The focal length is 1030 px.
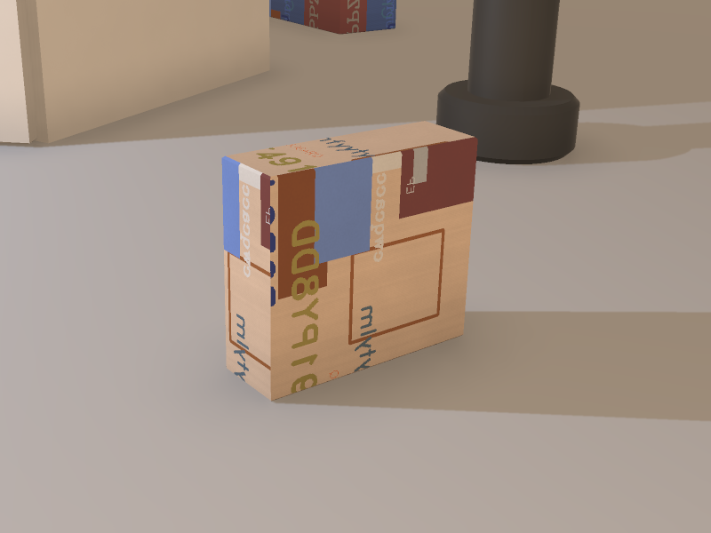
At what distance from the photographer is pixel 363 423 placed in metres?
0.337

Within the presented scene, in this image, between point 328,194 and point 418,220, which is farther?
point 418,220

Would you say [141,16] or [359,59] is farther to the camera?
[359,59]

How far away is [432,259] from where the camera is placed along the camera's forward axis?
14.76 inches

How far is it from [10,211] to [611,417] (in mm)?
320

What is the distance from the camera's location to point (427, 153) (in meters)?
0.356

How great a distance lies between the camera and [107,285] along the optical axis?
0.435 meters

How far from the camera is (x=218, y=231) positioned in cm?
49.9

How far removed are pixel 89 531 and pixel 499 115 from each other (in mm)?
394

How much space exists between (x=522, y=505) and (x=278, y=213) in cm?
11.5

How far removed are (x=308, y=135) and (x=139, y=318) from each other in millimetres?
287

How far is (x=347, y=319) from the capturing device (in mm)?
358

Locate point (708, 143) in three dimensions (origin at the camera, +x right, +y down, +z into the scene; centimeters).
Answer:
(23.2, -8.1, 67.7)

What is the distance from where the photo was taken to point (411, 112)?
733 millimetres

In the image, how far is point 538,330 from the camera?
0.406 m

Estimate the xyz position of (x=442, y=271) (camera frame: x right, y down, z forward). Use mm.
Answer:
(32, 2, 380)

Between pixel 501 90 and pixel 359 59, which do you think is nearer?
pixel 501 90
